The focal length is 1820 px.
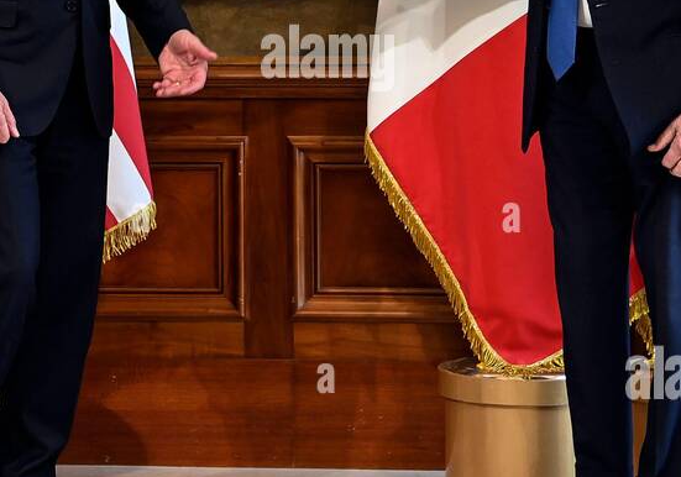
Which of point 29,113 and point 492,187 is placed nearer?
point 29,113

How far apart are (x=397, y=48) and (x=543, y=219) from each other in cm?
58

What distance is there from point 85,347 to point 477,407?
102 cm

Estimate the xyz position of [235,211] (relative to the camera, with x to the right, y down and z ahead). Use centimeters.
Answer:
(-29, -7, 507)

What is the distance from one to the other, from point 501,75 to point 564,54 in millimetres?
605

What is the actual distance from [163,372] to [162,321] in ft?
0.46

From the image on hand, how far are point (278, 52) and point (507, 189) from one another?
2.58 ft

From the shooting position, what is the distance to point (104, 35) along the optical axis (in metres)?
4.10

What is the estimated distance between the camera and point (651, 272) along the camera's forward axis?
4.08 meters

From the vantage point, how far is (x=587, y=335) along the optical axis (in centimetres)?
418

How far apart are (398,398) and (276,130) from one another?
0.81 m

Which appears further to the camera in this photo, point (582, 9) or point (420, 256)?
point (420, 256)

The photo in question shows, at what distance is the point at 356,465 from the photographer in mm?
5089

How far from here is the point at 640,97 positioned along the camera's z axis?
3993mm

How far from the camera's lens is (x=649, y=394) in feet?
14.3

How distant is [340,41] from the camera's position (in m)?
5.04

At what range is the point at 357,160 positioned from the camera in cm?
503

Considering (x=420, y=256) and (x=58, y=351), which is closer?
(x=58, y=351)

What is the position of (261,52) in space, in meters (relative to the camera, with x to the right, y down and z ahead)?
(-0.22, -0.52, 5.04)

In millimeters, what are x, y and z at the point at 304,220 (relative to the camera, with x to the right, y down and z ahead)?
(-99, -50, 5054)

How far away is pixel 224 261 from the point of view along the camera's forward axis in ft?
16.7
